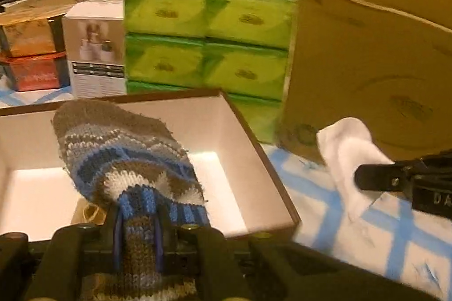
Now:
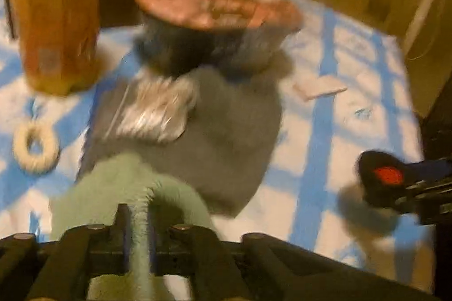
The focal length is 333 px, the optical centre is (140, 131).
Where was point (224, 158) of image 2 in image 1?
out of view
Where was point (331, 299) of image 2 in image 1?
on the gripper
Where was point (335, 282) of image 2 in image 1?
on the gripper
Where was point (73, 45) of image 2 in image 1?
out of view
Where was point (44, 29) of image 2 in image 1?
out of view
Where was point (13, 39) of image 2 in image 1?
out of view
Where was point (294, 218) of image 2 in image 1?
out of view
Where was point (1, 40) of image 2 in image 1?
out of view
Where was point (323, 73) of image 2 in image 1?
out of view
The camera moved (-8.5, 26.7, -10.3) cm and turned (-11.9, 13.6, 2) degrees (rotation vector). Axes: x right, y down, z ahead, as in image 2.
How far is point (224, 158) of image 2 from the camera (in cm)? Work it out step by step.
Match in image 1: out of view, so can't triangulate
Depth by eye ≈ 28.3 cm
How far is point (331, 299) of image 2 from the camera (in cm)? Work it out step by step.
Match in image 1: it moves with the camera, so can't triangulate
Depth by eye ≈ 5.4 cm
